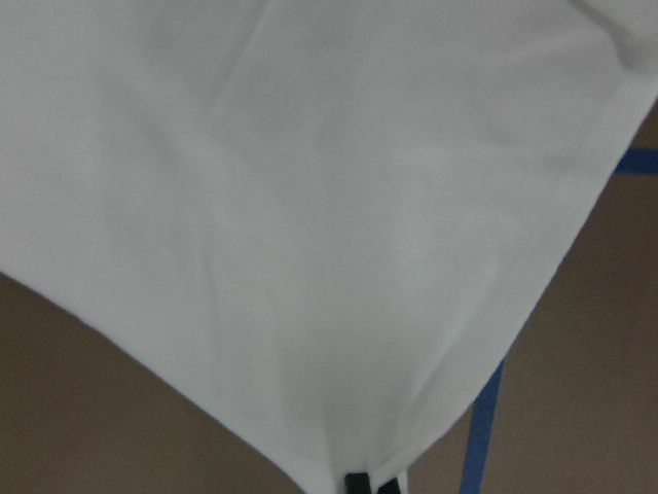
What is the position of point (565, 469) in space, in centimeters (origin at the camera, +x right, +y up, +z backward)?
(11.5, -10.9, -23.1)

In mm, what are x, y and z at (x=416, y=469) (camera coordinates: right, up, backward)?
(43, -112, -237)

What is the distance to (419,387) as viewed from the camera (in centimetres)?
20.0

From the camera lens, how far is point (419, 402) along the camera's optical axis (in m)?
0.199

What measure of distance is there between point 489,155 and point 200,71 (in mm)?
119

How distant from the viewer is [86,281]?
0.211 meters

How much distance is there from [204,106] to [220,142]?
0.015 meters

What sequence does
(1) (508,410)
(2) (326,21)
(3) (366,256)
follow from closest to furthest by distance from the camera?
(2) (326,21) → (3) (366,256) → (1) (508,410)

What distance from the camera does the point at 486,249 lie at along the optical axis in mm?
197

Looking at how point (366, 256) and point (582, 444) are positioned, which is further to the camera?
point (582, 444)

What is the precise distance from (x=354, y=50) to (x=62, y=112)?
4.73 inches

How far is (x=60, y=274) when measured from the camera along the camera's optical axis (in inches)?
8.31

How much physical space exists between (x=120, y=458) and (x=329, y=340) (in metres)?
0.136

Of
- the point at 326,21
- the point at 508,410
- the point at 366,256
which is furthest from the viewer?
the point at 508,410

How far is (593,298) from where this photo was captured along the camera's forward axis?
20.1 centimetres

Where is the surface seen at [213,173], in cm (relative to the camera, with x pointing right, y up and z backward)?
(-4.9, 3.0, -19.8)

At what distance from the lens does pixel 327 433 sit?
0.194 metres

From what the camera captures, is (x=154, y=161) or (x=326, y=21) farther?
(x=154, y=161)

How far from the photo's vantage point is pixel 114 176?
20.1cm

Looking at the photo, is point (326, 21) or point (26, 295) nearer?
point (326, 21)

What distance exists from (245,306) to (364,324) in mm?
52

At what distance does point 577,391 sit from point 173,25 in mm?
230

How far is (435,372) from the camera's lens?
0.201m
